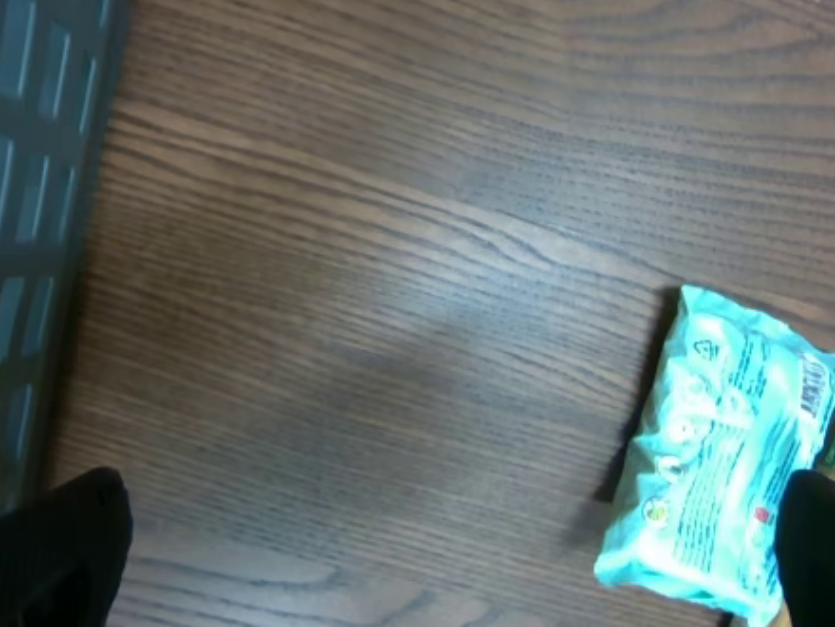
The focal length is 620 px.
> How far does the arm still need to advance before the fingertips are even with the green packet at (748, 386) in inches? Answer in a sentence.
The forward offset of the green packet at (748, 386) from the gripper's fingertips along the gripper's pointing direction is 5.3 in.
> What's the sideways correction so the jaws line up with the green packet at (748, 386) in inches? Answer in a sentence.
Centering the tool tip on the green packet at (748, 386) calls for a sideways translation of 4.9 in to the right.
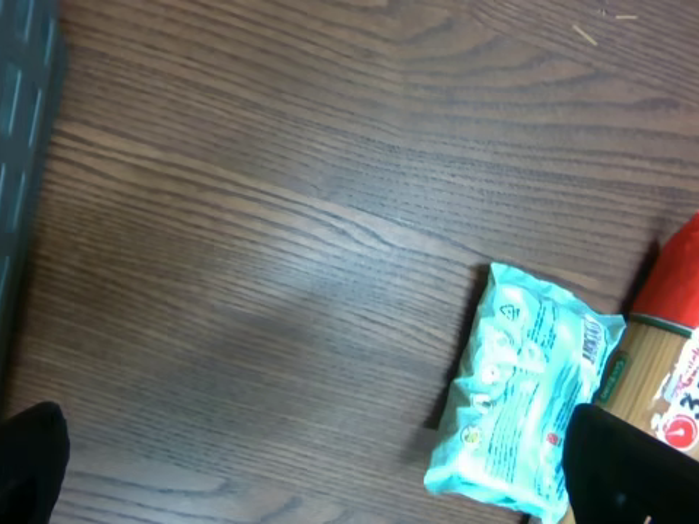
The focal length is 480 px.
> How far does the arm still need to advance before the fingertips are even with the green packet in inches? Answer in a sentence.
The forward offset of the green packet from the gripper's fingertips along the gripper's pointing direction is 5.3 in.
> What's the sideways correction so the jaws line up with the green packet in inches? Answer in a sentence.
Centering the tool tip on the green packet calls for a sideways translation of 4.9 in to the right.
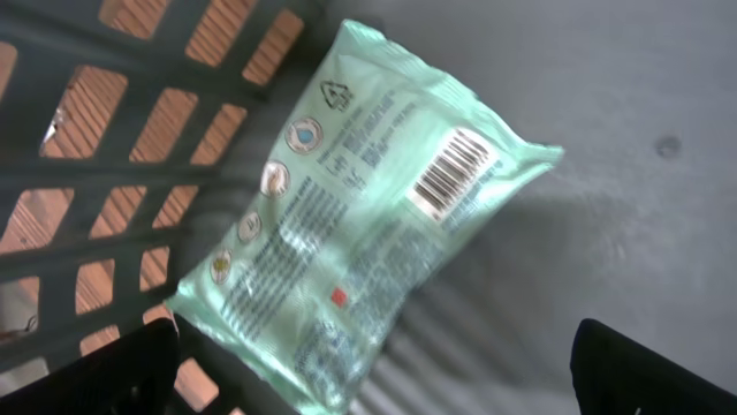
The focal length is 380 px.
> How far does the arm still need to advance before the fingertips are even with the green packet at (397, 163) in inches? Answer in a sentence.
The forward offset of the green packet from the gripper's fingertips along the gripper's pointing direction is 1.7 in.
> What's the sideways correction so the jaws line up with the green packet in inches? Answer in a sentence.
Centering the tool tip on the green packet calls for a sideways translation of 0.4 in to the right.
